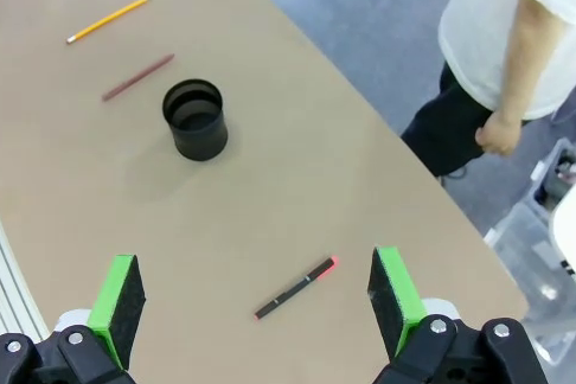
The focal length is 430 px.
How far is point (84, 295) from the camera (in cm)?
55.5
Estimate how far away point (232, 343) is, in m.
0.53
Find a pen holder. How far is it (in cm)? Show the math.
Pixel: (192, 104)
Opposite edges: (183, 82), (213, 157)
Apparent span = sqrt((213 - 183)^2 + (157 - 82)^2) = 81 px
True span: about 11.7 cm
Depth = focal length * true span / apparent span = 430 * 11.7 / 81 = 62.1 cm
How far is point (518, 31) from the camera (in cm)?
55.7
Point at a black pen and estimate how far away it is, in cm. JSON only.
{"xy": [328, 264], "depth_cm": 56.0}
